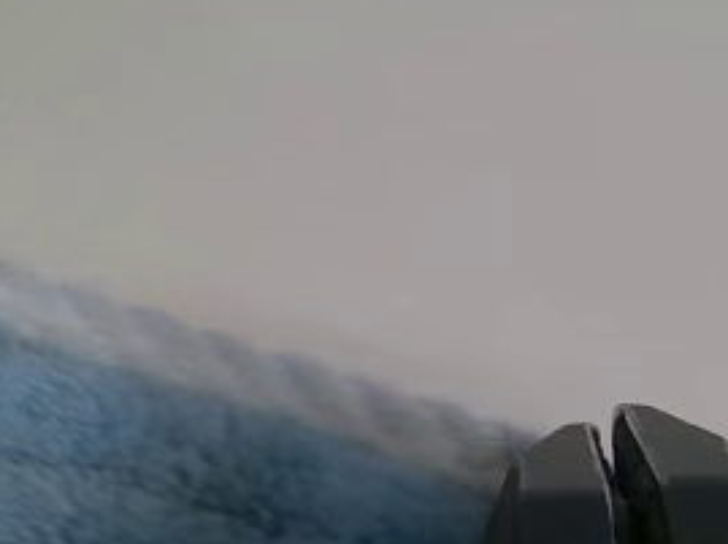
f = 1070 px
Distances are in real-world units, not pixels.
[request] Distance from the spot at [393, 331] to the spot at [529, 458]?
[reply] 3.4 centimeters
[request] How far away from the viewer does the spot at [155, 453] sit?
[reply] 9.5 centimeters
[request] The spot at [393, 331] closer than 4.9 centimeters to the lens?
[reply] no
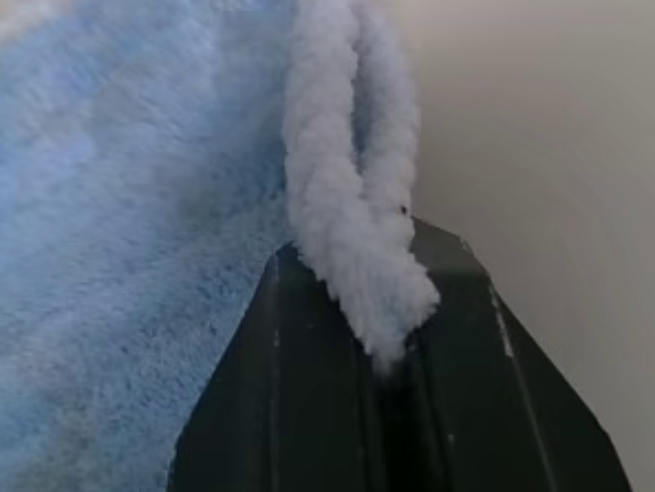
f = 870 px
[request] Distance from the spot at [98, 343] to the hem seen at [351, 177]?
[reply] 4.3 centimeters
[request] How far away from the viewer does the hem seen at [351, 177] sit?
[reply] 8.1 centimeters
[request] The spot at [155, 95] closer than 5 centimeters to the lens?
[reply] no
